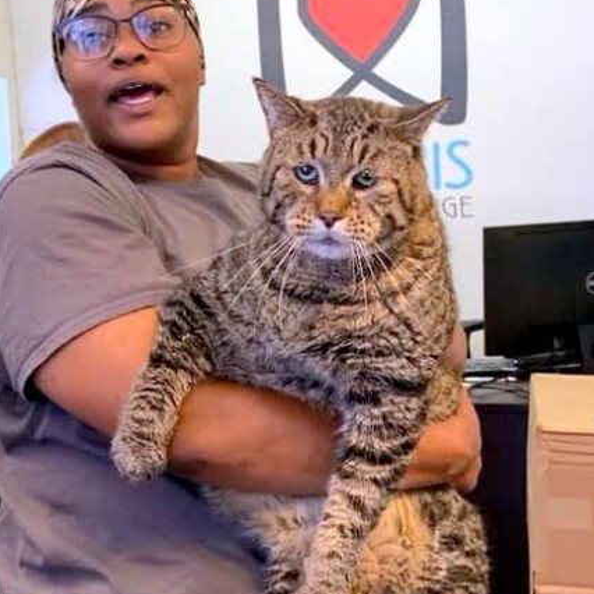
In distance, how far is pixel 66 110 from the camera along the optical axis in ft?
15.1

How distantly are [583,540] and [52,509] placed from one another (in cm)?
122

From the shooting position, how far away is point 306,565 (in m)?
1.13

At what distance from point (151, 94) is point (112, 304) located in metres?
0.30

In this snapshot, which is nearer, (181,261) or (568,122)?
(181,261)

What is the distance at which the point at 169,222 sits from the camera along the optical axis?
4.01ft

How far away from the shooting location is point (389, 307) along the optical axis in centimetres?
115

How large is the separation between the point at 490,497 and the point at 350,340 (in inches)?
72.1

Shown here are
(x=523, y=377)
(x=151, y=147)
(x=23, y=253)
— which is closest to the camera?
(x=23, y=253)

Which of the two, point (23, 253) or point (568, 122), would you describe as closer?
point (23, 253)

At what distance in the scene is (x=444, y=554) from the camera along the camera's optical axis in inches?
48.2

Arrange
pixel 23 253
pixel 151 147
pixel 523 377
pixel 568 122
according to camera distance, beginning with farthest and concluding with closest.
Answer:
pixel 568 122 → pixel 523 377 → pixel 151 147 → pixel 23 253

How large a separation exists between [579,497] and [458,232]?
235 centimetres

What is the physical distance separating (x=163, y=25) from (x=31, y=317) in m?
0.41

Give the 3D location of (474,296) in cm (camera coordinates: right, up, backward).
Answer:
(74, 0, -421)

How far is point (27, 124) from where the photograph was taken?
15.4 feet

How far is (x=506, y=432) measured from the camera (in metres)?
2.80

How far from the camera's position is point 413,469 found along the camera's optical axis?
3.78ft

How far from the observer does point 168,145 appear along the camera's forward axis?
1243mm

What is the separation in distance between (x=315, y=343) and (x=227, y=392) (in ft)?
0.39

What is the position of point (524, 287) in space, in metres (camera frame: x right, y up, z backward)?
(0.68, 0.03, -3.05)

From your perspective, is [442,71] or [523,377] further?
[442,71]

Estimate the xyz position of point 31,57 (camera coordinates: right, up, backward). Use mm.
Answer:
(-1210, 1089, -4603)
